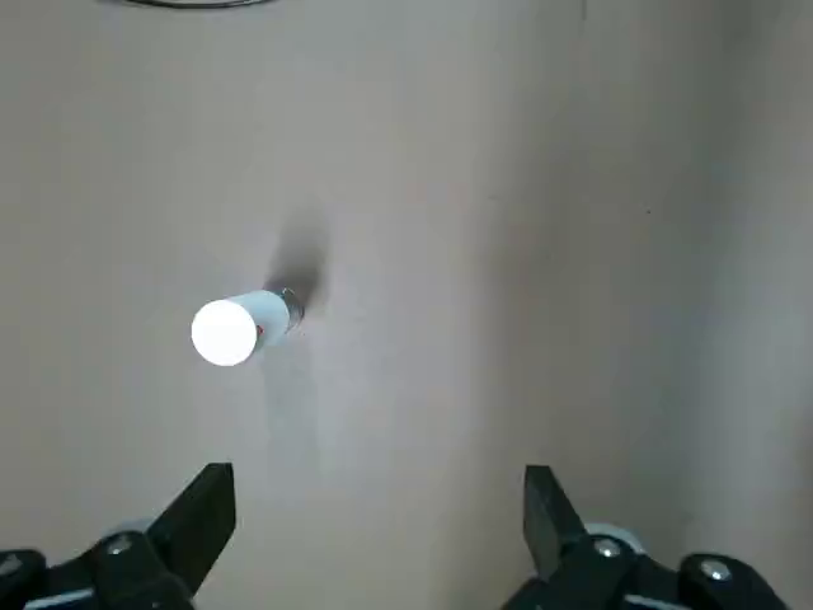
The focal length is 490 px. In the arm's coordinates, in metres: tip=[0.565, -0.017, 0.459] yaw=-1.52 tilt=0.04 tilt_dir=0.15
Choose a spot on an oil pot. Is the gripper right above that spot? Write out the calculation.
Oil pot: pixel (236, 327)
Going straight down, the gripper lands at: (409, 321)
Error right in the picture ~ -0.153 m
Error up in the picture ~ 0.013 m
Picture right, in the arm's axes = (cos(yaw), sin(yaw)) = (cos(-1.52), sin(-1.52)) = (0.051, -0.999)
Picture up, in the arm's axes = (-sin(yaw), cos(yaw)) = (0.999, 0.051)
Move = error right * picture right + error up * picture up = -0.153 * (0.051, -0.999) + 0.013 * (0.999, 0.051) = (0.005, 0.154) m
Goal = tip + move = (0.565, -0.017) + (0.005, 0.154) = (0.570, 0.137) m
Distance to move = sqrt(0.005**2 + 0.154**2) = 0.154 m
Lined up (within 0.02 m)? 0.154 >= 0.02, so no
